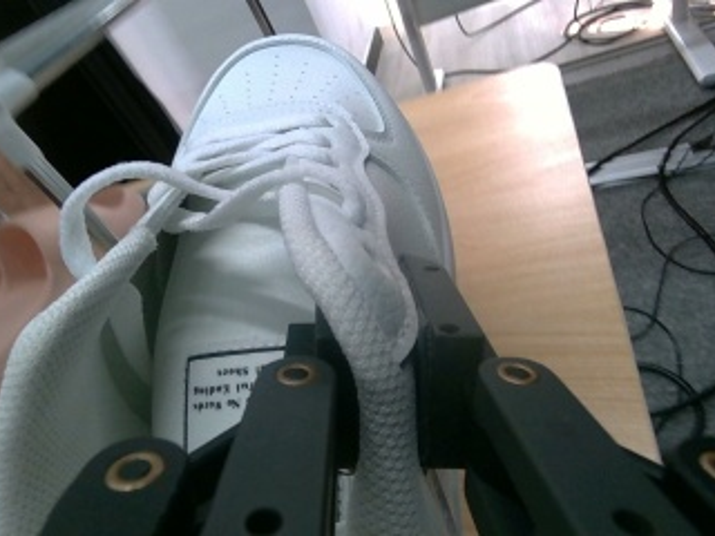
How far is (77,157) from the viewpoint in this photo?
1591 millimetres

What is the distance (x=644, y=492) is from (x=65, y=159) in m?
1.872

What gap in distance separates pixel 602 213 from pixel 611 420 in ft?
3.609

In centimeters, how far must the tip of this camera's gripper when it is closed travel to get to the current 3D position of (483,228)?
20.5

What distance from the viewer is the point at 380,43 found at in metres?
2.273

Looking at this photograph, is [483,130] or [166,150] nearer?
[483,130]

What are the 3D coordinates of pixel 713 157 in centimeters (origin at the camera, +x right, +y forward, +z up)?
(82.4, 115.5, 25.7)

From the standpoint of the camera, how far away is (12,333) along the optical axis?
37.1 cm

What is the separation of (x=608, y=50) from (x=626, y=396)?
169.1cm

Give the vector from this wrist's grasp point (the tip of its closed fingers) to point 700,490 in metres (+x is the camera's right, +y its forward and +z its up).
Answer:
(0.034, -0.058, -0.018)

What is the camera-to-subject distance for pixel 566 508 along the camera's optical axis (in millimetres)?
50

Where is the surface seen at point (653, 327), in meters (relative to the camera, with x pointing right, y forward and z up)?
(0.566, 0.952, -0.113)

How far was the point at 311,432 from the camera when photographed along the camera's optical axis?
0.199 feet

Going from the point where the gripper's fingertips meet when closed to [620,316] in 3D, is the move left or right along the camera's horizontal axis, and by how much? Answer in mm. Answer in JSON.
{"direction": "right", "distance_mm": 118}

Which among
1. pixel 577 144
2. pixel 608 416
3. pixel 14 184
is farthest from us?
pixel 14 184

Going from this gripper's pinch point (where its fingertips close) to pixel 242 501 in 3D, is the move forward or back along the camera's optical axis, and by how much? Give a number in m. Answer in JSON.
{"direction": "back", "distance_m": 0.062}

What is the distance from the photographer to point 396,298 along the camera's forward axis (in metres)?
0.089

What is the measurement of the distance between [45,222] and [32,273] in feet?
0.215

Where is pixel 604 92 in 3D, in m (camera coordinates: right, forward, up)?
(0.712, 1.428, 0.508)

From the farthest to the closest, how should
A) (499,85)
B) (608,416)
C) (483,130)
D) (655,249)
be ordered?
1. (655,249)
2. (499,85)
3. (483,130)
4. (608,416)

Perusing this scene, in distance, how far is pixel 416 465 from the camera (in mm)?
78

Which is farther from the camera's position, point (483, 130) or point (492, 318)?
point (483, 130)

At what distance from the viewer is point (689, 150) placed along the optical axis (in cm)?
117.7

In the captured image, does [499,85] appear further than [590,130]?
No

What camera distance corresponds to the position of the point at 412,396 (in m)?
0.080

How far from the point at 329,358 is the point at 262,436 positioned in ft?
0.078

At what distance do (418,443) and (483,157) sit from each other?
0.302 m
